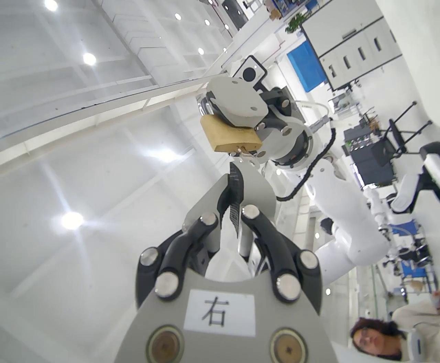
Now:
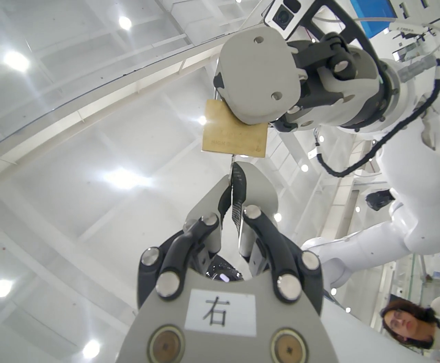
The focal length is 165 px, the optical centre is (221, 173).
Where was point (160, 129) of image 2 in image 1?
[118, 163]
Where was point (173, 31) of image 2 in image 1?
[139, 71]
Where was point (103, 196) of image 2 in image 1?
[44, 240]
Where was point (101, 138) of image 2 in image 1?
[48, 171]
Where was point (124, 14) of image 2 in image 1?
[89, 51]
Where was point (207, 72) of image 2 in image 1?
[171, 111]
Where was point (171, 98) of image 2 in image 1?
[132, 133]
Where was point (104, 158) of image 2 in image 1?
[49, 195]
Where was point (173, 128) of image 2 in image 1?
[133, 162]
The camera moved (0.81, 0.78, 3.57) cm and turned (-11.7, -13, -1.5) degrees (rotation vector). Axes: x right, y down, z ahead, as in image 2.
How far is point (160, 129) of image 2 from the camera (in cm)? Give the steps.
Same point in image 1: (118, 163)
Lens distortion: small
Without the rotation = (118, 163) rotated by (11.7, 13, 1.5) degrees = (163, 129)
Shift in x = 163 - 160 = 3 px, too small to triangulate
Estimated depth ~ 302.6 cm
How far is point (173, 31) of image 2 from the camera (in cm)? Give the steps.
Same point in image 1: (139, 71)
Lens distortion: too large to triangulate
Estimated depth ~ 333.6 cm
